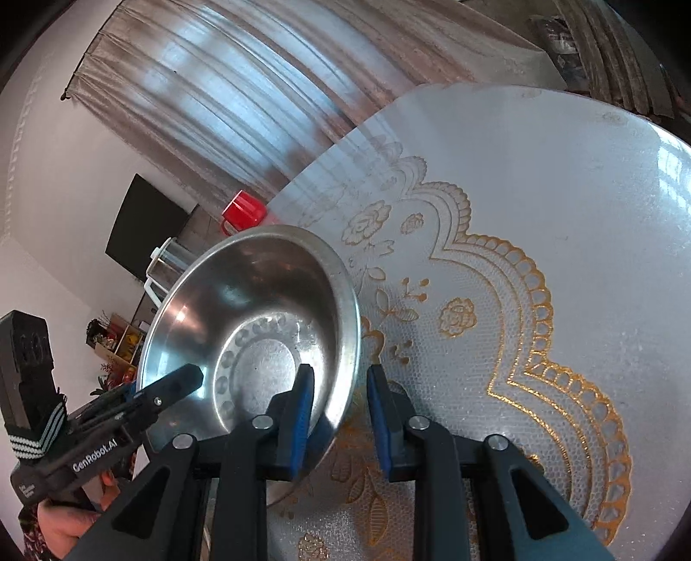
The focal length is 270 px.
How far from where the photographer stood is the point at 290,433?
0.074 m

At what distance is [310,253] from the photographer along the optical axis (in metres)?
0.141

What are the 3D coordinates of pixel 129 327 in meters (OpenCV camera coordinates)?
(-2.635, 0.331, 2.552)

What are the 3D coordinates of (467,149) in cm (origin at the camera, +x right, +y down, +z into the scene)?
(11.7, -13.8, 19.2)

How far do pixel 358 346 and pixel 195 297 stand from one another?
5.79 inches

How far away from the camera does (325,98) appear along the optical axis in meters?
1.259

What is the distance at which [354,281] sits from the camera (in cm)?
20.0

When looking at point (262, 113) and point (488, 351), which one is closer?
point (488, 351)

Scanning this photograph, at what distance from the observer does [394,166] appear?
10.62 inches

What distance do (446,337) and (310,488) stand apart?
0.109 metres

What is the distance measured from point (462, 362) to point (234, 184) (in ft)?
6.274

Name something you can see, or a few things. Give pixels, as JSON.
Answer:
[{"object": "table", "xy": [562, 181]}]

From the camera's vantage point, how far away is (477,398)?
0.094m

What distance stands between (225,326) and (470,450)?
18.7 centimetres

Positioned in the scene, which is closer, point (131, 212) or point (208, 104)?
point (208, 104)

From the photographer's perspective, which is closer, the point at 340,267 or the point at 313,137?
the point at 340,267

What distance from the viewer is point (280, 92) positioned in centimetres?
120.5

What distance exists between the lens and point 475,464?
0.197ft
